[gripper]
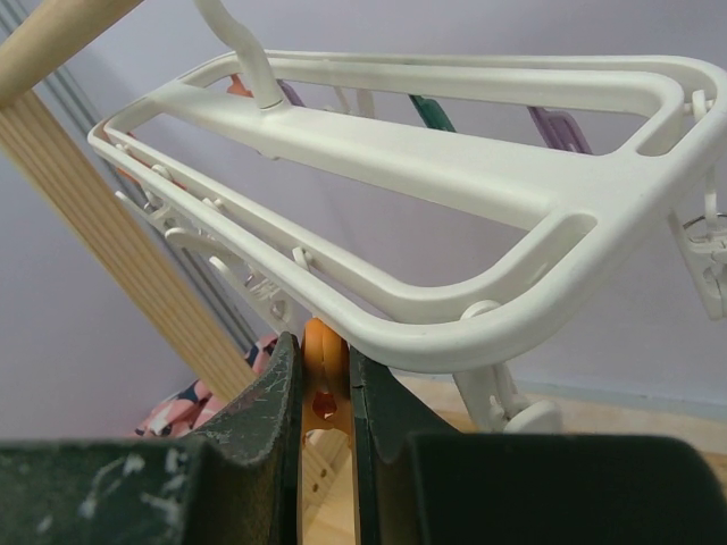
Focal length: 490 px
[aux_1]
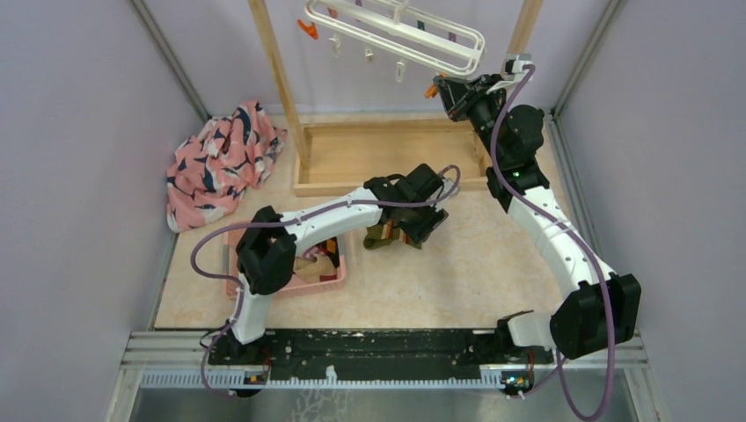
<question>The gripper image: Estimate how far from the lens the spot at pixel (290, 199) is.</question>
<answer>70.8 cm</answer>
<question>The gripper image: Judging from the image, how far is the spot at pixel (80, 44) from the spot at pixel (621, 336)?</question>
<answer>56.7 cm</answer>
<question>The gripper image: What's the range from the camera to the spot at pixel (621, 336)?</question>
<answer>55.4 cm</answer>
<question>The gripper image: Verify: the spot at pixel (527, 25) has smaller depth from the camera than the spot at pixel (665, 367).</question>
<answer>Yep</answer>
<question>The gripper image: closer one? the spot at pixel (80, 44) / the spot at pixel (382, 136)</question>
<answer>The spot at pixel (382, 136)</answer>
